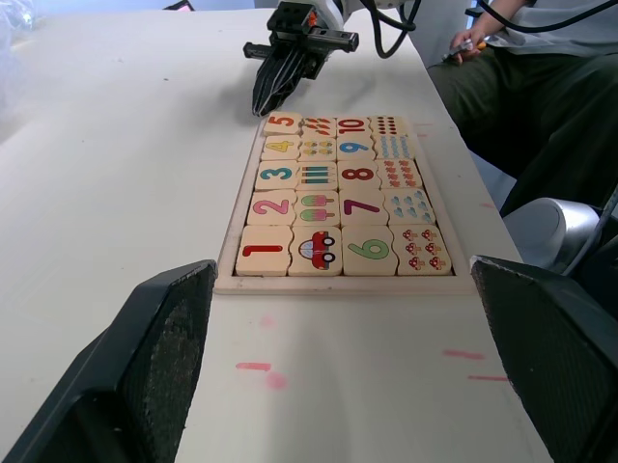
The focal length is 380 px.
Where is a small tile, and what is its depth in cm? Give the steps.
Position in the image: (316, 245)
Endpoints: (290, 251), (341, 250)
Apparent span = sqrt((341 - 290)**2 + (251 - 250)**2) = 51 px
Physical span ~ 2.8 cm
Depth = focal length * physical span / apparent span = 380 * 2.8 / 51 = 20.9 cm
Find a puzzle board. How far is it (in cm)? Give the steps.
Position in the image: (340, 211)
Endpoints: (236, 203), (442, 203)
Apparent span = 442 - 236 = 206 px
Physical span ~ 13.1 cm
Depth = focal length * physical span / apparent span = 380 * 13.1 / 206 = 24.2 cm
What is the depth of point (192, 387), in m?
0.083
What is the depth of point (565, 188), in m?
0.772
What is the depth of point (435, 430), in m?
0.141
